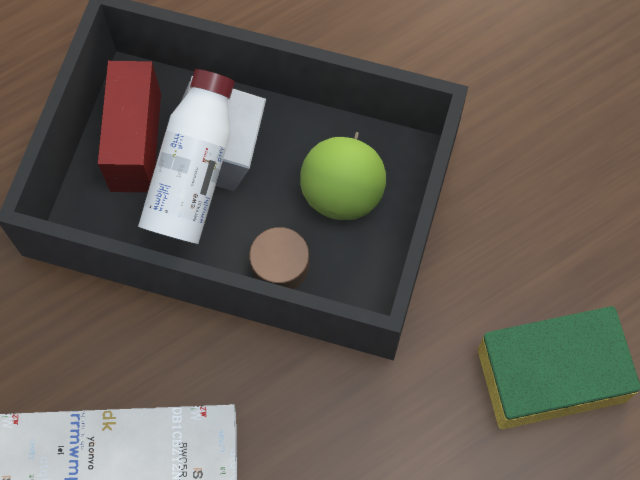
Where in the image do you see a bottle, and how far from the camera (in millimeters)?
(190, 160), 808 millimeters

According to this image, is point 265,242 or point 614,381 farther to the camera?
point 265,242

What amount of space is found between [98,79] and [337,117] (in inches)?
7.72

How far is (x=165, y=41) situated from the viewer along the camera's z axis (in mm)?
919

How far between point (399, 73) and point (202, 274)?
0.215 metres

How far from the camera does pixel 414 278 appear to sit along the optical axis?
2.666ft

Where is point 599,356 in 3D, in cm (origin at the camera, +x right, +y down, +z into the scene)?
(20.0, 8.3, 82.7)

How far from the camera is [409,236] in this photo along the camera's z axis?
0.901m

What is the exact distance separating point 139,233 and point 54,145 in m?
0.094

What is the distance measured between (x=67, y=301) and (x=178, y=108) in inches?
7.14

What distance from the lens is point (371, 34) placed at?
0.969 m

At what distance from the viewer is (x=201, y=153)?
2.657 ft

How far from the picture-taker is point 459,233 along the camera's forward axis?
905 mm

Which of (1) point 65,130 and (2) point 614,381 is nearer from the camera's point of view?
(2) point 614,381

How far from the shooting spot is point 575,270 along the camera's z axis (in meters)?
0.894

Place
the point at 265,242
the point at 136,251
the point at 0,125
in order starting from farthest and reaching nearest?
the point at 0,125 → the point at 265,242 → the point at 136,251

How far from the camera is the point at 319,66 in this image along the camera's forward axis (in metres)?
0.884

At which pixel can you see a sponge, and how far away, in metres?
[558, 367], 0.825 metres

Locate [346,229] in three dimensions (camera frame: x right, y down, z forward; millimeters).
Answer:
(21, -8, 903)
